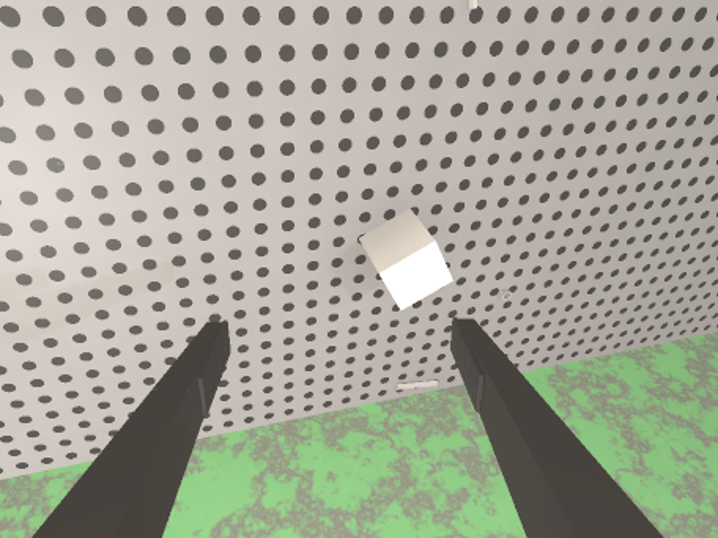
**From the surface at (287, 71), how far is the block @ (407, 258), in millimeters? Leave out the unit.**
143

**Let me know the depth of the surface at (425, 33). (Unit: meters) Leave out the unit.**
0.304

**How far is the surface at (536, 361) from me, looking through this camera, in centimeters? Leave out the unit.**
56.4

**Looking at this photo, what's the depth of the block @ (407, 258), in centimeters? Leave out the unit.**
34.8

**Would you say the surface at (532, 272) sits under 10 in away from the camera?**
no

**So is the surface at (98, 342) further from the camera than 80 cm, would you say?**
no

